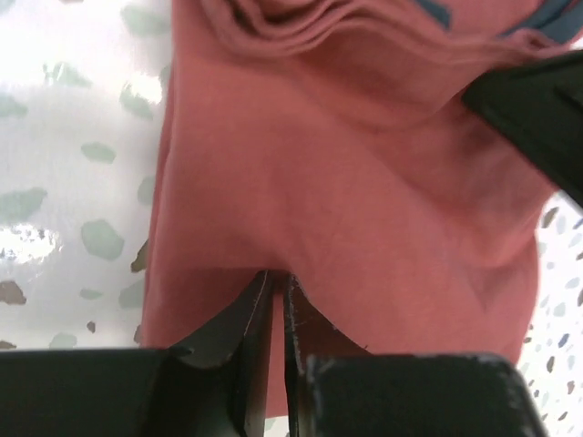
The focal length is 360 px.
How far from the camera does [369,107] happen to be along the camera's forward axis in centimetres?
14.6

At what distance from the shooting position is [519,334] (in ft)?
0.72

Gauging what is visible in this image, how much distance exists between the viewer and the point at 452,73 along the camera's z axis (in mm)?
135

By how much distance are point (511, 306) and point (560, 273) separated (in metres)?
0.14

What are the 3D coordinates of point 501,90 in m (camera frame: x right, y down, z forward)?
(0.080, -0.051, 0.137)

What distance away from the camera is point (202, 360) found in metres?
0.06

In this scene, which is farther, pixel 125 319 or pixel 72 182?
pixel 125 319

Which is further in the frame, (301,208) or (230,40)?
(301,208)

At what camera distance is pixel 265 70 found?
124mm

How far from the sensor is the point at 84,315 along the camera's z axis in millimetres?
147

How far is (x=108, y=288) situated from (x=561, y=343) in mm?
387

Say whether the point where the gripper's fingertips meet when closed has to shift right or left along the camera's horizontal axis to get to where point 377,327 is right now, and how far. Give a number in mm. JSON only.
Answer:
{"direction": "right", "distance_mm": 49}

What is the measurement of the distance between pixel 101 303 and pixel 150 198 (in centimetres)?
4.9

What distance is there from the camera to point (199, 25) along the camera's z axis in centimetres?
11.5

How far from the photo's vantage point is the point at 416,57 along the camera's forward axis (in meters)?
0.12

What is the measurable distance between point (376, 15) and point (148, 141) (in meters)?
0.10

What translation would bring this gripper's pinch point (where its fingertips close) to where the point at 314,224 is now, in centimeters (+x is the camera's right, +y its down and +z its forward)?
(1.5, -2.3, 0.2)

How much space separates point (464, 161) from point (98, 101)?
17.0 cm

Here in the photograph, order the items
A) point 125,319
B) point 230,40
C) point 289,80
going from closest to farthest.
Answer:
point 230,40 → point 289,80 → point 125,319

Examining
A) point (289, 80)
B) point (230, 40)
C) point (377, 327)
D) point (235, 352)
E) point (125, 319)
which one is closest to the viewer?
point (235, 352)

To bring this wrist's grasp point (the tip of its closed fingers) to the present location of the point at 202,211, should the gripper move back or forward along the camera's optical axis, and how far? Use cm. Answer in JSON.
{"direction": "back", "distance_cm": 2.1}

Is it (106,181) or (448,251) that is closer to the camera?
(106,181)

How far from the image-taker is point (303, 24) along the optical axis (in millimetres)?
100

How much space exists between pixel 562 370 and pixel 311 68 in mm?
390

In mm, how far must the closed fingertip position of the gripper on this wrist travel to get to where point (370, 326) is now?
60

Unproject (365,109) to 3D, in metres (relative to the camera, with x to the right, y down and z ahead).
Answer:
(0.028, -0.046, 0.146)

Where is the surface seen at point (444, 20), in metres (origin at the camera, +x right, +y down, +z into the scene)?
(0.071, -0.097, 0.170)
